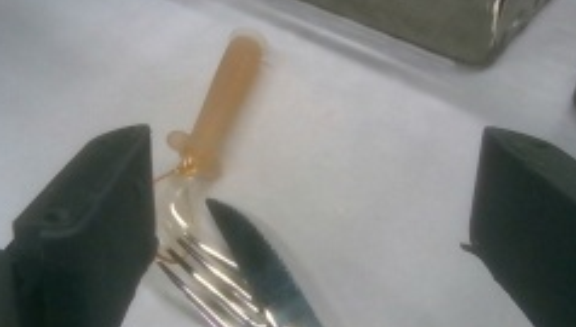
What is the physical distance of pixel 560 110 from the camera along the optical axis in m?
0.221

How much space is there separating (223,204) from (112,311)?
0.449 feet

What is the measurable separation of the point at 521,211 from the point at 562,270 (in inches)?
0.48

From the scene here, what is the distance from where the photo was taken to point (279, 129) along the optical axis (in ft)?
0.784

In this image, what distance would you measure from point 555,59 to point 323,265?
14.3cm

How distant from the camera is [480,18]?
219 mm

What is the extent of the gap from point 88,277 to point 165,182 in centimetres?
16.4

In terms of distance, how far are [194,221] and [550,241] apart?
15.5 cm

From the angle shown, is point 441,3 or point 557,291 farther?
point 441,3

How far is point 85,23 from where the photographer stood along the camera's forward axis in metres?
0.319

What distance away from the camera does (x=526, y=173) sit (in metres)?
0.087

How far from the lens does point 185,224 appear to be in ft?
0.705

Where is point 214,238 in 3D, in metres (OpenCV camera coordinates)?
(-0.029, 0.029, 0.208)

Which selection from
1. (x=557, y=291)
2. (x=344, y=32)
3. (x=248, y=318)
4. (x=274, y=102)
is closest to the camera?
(x=557, y=291)

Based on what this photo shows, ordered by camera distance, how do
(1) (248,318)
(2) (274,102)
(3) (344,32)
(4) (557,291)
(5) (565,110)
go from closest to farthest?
(4) (557,291) → (1) (248,318) → (5) (565,110) → (2) (274,102) → (3) (344,32)

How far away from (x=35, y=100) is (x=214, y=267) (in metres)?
0.155

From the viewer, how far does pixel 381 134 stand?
22.9cm

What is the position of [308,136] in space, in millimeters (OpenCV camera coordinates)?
(9, -12, 234)

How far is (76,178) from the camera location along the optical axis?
78 millimetres

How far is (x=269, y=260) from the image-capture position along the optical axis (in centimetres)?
19.6

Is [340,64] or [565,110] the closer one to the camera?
[565,110]

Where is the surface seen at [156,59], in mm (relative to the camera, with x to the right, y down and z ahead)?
(-73, -58, 285)

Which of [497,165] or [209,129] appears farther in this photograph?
[209,129]
